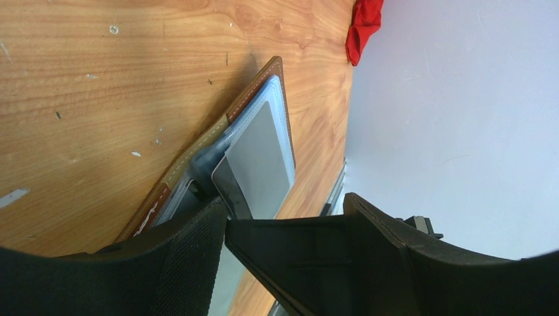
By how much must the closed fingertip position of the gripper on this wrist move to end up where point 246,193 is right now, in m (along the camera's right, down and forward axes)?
(-0.021, 0.000, 0.014)

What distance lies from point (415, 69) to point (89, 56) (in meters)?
0.626

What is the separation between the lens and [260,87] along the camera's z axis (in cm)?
15.8

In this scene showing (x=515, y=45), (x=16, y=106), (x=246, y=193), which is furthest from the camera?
(x=515, y=45)

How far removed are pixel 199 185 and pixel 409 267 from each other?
0.091 meters

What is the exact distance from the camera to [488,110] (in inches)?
22.48

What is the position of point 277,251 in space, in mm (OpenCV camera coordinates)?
(-3, 46, 145)

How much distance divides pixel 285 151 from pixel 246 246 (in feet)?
0.272

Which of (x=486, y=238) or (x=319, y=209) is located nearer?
(x=319, y=209)

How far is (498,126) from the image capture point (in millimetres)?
575

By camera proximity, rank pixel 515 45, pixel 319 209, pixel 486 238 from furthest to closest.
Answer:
pixel 486 238
pixel 515 45
pixel 319 209

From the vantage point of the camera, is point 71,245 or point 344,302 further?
point 344,302

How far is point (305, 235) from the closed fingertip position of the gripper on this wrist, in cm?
2.4

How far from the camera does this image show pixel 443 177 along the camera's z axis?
2.127 feet

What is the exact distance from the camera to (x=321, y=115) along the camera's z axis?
368mm

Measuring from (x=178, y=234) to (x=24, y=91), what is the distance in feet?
0.176

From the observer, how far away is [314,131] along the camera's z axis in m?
0.345

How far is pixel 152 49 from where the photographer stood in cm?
10.0

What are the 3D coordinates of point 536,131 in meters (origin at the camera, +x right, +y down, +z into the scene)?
(0.497, -0.058, 0.554)

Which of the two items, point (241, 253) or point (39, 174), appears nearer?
point (39, 174)

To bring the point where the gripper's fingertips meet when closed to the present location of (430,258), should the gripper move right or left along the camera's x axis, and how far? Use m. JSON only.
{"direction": "right", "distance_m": 0.034}

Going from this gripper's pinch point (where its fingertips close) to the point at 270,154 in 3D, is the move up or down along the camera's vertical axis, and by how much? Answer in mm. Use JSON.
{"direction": "up", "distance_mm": 23}

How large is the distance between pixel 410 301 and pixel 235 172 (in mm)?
98

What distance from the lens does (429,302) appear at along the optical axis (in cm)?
6.2

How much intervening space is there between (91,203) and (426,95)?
644 mm

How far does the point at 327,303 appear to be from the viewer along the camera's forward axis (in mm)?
135

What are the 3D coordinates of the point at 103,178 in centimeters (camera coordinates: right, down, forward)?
(-5.7, 0.5, 9.0)
